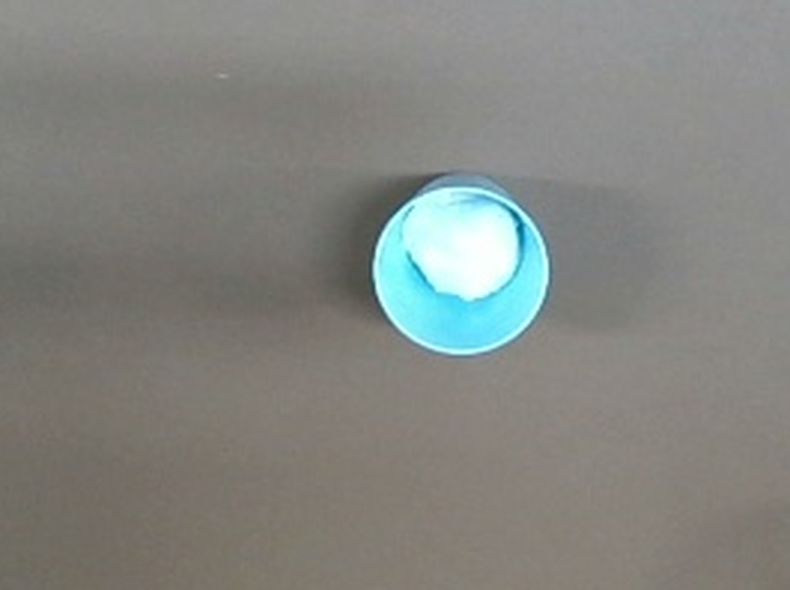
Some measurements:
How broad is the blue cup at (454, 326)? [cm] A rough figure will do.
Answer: About 9 centimeters
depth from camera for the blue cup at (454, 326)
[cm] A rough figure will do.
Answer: About 54 centimeters
